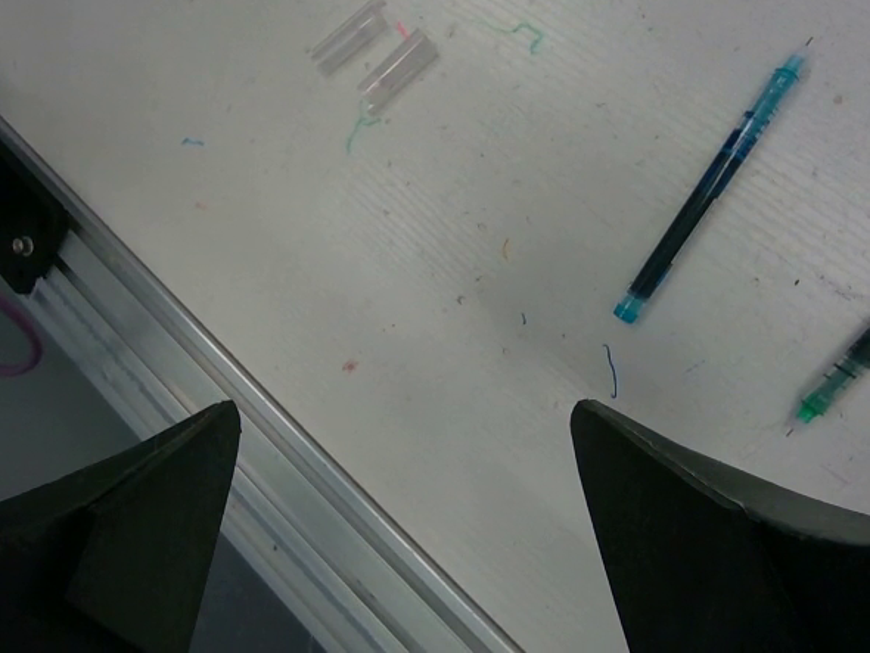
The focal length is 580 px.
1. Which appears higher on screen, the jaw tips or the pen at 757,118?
the pen at 757,118
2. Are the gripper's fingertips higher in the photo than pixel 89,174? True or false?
false
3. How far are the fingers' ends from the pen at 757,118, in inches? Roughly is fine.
7 inches
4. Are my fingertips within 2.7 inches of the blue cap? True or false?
false
